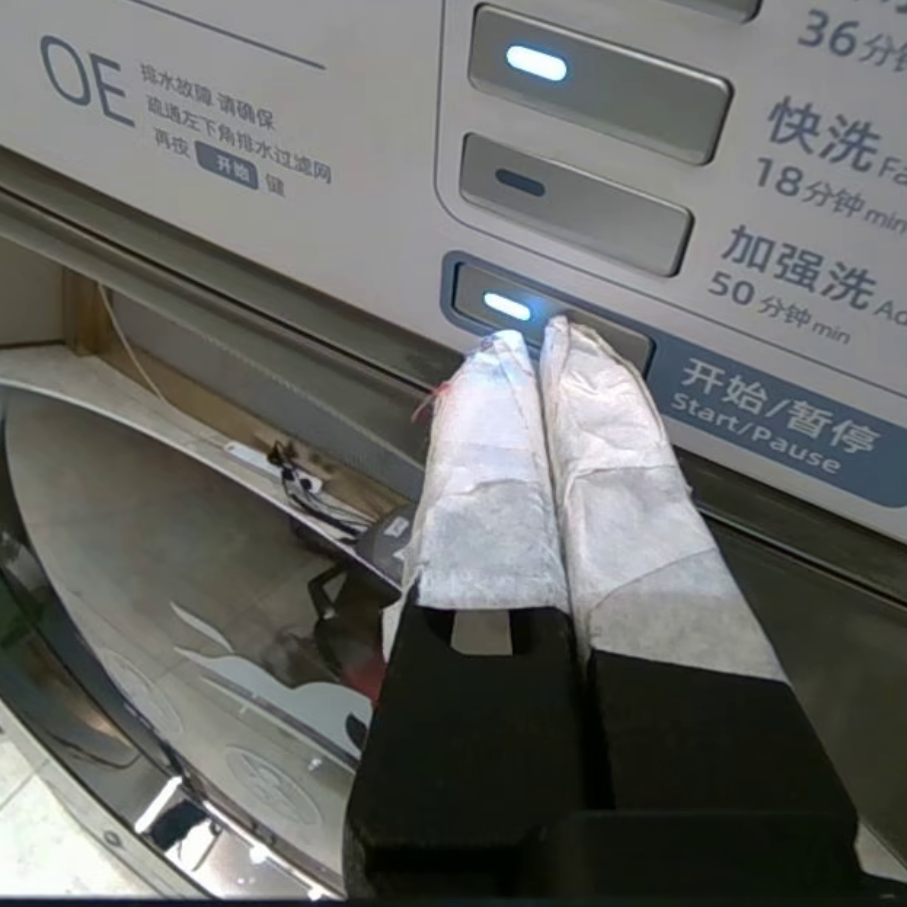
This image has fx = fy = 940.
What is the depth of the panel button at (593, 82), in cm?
10.0
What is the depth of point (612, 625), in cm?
8.2
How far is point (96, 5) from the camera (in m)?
0.126
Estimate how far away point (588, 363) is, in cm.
12.0
